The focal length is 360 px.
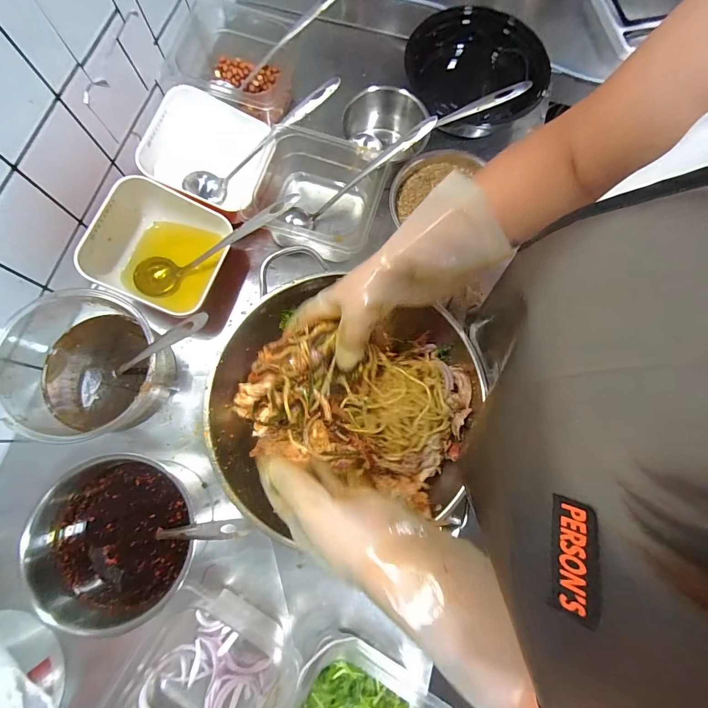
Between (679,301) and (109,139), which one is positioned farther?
(109,139)

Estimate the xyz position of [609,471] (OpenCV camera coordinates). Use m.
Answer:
(0.137, 0.063, 0.192)

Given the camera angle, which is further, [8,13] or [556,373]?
[8,13]

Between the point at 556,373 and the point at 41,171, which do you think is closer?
the point at 556,373

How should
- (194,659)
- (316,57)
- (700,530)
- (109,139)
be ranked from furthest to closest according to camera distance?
(316,57) → (109,139) → (194,659) → (700,530)

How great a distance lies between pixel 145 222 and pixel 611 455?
0.60m

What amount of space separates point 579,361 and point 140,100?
2.224 ft

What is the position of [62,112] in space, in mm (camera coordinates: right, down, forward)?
(-349, -289, 429)

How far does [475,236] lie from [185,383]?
0.43m

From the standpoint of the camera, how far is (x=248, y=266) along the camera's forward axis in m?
0.55

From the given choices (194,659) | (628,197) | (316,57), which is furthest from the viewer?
(316,57)

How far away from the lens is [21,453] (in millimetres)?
495

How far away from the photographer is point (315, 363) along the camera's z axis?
0.40m

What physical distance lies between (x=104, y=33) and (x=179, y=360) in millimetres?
429

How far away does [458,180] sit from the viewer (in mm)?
351

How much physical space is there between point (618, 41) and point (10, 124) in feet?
3.18

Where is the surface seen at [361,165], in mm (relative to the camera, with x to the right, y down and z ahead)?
(10, -271, 517)

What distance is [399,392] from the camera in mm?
430

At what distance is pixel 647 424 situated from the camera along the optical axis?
0.18 m

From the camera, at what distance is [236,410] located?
0.46 m

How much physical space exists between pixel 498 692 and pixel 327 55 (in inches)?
34.63

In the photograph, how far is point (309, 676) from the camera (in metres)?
0.35

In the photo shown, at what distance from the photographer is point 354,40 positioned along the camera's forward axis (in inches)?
26.57
